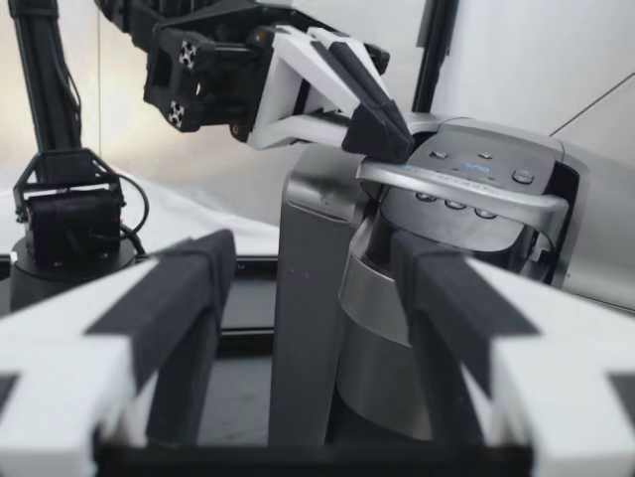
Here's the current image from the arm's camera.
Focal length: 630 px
- I need the actual distance from point (183, 197) to point (580, 318), not the on-screen one. Answer in centimeters.
- About 101.2 cm.
- Checking: how far is point (183, 197) from my camera right now (centimeters)?
- About 105.2 cm.
- How far is point (567, 222) from where the picture was taken (centimeters)?
- About 37.5 cm.
- What is the range offset of point (78, 18) behind point (347, 242) (centimeters)?
- About 56.5 cm.
- Is it point (578, 64) or point (580, 318) that's farther from the camera?
- Point (578, 64).
